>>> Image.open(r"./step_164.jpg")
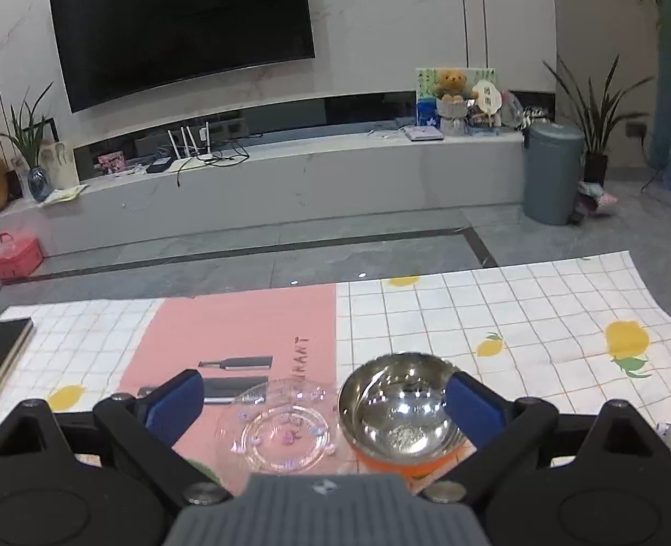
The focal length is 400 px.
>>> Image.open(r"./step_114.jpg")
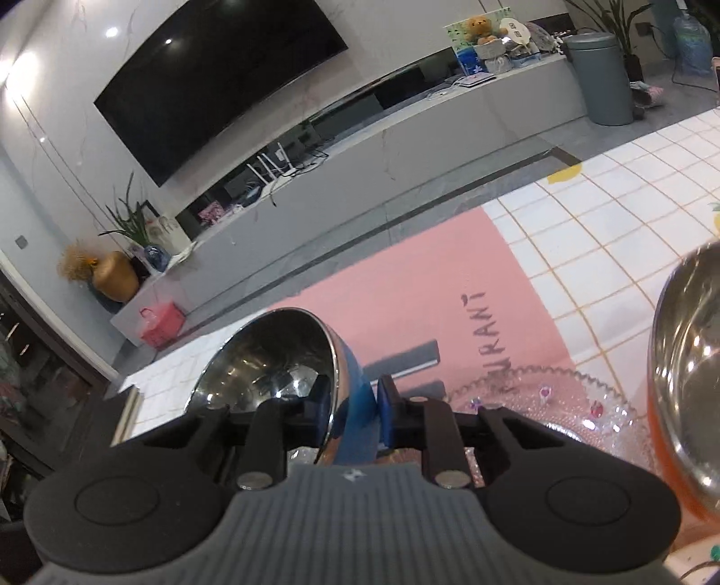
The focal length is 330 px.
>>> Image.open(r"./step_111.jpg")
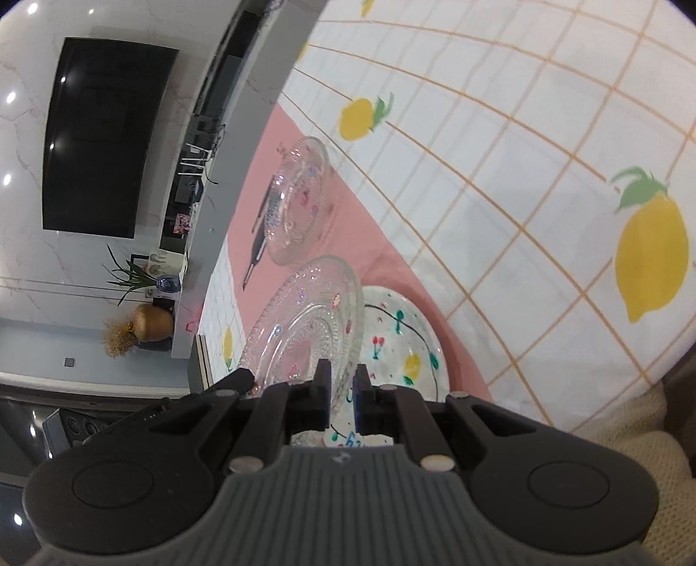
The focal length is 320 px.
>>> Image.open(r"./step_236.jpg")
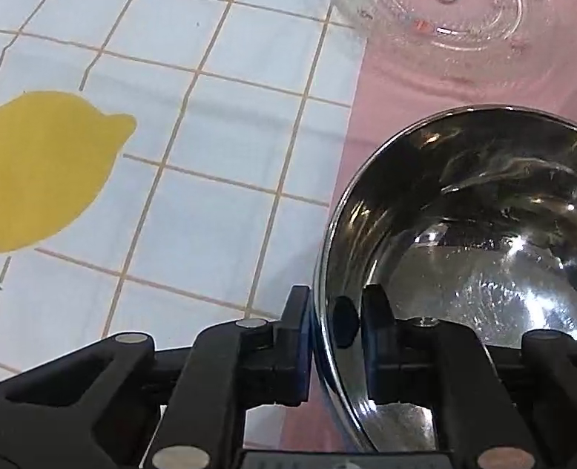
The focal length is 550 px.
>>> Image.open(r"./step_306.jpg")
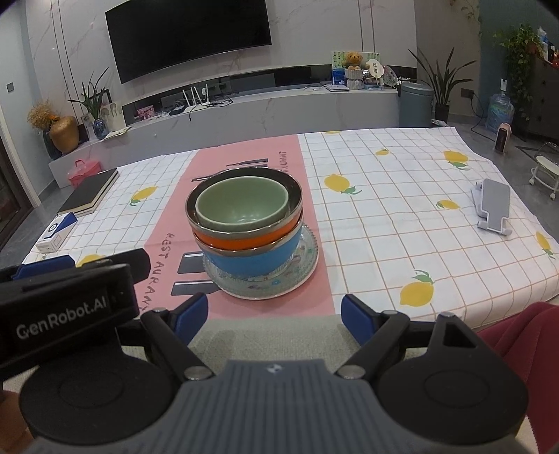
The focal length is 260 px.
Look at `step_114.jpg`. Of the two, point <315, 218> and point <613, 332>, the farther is point <315, 218>.
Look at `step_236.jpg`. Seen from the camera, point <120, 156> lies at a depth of 0.22m.
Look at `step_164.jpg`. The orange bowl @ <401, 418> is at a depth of 0.36m.
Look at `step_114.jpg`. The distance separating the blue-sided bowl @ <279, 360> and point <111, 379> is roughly 2.55m.
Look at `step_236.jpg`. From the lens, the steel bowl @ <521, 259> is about 0.18m away.
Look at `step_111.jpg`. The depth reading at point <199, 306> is 2.13m.
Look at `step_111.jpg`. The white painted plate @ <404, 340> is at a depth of 0.20m.
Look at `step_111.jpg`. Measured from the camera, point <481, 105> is 0.16m away.
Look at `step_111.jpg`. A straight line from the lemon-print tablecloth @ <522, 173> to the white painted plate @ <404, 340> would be 0.12m long.
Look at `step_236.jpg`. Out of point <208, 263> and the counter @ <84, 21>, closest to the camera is point <208, 263>.
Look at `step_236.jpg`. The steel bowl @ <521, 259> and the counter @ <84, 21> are 0.22m apart.
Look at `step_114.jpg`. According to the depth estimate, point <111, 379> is 1.97m from the camera.
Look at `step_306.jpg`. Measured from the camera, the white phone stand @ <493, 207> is 0.33m away.
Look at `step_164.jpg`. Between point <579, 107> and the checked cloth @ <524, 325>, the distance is 1.72m.
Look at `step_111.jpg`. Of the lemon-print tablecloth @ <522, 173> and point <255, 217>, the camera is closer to the lemon-print tablecloth @ <522, 173>.
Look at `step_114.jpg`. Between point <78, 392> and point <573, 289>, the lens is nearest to point <573, 289>.
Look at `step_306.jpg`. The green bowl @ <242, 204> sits 0.27m from the camera.
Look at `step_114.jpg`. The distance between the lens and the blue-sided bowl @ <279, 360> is 0.18m.
